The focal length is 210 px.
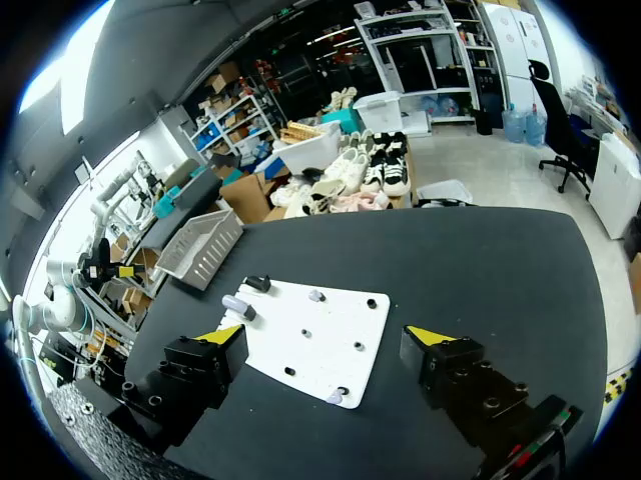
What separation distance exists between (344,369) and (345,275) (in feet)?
0.499

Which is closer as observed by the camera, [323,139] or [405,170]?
[405,170]

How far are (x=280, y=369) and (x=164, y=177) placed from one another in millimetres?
4693

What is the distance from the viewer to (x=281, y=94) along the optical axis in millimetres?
2866

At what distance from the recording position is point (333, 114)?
1.245 m

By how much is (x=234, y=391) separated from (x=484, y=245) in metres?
0.458

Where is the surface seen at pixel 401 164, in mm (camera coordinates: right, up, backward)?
(319, 364, -793)

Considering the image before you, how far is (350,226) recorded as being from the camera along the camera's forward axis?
1.354 ft

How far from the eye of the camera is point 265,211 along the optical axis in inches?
64.36

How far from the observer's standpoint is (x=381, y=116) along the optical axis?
109.6 centimetres

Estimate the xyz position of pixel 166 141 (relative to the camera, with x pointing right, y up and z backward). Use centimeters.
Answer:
(-354.2, 246.3, -326.6)

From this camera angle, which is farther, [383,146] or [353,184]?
[383,146]

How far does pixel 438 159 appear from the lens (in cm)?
175.2

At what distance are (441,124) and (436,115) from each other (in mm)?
231

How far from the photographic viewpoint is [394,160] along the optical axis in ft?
2.687

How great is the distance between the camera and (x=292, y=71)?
8.877 feet

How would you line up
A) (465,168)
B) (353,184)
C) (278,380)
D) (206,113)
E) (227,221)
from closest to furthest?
(278,380) → (227,221) → (353,184) → (465,168) → (206,113)

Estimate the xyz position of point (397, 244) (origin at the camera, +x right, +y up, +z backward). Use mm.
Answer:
(119, 11, -335)

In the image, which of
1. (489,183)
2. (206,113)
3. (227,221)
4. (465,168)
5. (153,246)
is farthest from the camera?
(206,113)

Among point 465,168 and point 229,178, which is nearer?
point 465,168

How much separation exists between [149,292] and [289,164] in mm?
2800

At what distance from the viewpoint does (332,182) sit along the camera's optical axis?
88.2cm

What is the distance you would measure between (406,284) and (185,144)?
5.367 metres
